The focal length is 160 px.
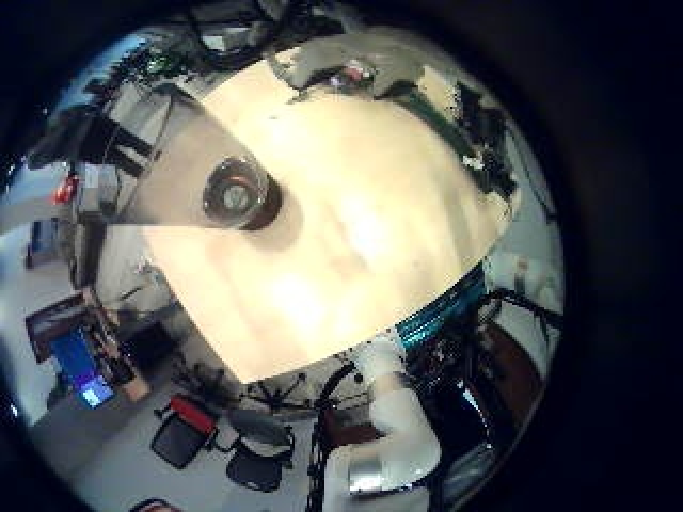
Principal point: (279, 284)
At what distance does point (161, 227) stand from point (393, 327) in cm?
65.4

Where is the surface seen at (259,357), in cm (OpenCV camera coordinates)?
(-4.9, 19.2, 39.2)

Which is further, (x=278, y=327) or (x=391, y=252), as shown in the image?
(x=278, y=327)

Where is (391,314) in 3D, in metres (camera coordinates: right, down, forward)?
(0.233, 0.064, 0.282)

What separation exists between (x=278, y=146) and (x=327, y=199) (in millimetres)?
148

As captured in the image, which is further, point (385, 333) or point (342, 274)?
point (385, 333)

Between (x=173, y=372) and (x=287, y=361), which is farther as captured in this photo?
(x=173, y=372)

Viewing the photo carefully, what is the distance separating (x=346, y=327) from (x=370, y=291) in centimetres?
9.0

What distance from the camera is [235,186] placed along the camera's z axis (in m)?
0.14

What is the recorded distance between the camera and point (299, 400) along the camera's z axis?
1.39 meters

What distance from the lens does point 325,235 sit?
28.0cm

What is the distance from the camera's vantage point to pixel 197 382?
1.71 metres

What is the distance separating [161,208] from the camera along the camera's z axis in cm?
9.3

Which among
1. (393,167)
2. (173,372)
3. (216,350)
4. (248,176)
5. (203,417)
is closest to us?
(248,176)

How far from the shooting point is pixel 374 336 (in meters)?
0.33

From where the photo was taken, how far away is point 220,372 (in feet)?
4.87

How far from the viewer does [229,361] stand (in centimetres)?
42.5

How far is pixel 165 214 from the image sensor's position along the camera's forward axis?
102 millimetres

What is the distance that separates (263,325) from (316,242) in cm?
21.7

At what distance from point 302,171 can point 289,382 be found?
1.59 m

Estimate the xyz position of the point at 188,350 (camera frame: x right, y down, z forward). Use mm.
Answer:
(-1038, 782, 1623)

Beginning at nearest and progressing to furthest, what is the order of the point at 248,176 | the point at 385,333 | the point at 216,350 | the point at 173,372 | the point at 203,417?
the point at 248,176
the point at 385,333
the point at 216,350
the point at 203,417
the point at 173,372

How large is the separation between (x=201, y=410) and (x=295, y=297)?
1.58 metres
